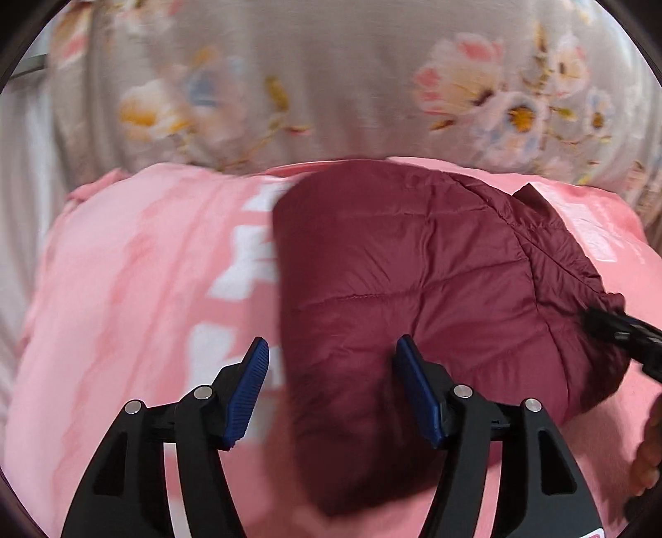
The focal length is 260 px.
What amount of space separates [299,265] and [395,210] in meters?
0.077

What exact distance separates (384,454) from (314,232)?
13.8cm

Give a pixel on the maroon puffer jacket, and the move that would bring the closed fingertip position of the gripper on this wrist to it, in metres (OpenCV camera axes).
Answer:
(414, 282), offset (0.046, -0.032, 0.007)

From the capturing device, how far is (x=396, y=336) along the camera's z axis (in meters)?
0.120

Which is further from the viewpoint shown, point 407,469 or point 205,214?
point 205,214

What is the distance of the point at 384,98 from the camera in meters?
0.328

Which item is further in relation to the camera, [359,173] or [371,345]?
[359,173]

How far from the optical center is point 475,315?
0.404 ft

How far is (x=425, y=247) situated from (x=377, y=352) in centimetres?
7.4

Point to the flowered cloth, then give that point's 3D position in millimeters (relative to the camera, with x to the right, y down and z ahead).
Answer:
[310,75], at (-33, -304, 296)

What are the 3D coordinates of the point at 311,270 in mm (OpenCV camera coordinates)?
(-12, -4, 151)

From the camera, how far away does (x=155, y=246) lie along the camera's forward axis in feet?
0.807

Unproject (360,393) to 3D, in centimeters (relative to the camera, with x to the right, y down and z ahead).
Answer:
(1.2, 4.9, 10.1)

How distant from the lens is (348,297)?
0.134 meters

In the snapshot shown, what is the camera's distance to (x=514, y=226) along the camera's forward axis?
0.525 ft

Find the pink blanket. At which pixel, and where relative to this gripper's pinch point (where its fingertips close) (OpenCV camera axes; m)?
(124, 269), offset (-0.238, -0.044, 0.091)

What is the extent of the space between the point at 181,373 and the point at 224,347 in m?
0.044

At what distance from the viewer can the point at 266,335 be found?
7.90 inches

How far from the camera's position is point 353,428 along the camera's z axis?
0.091 metres

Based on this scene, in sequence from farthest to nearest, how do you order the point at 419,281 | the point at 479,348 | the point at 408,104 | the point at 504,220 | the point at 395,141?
1. the point at 395,141
2. the point at 408,104
3. the point at 504,220
4. the point at 419,281
5. the point at 479,348
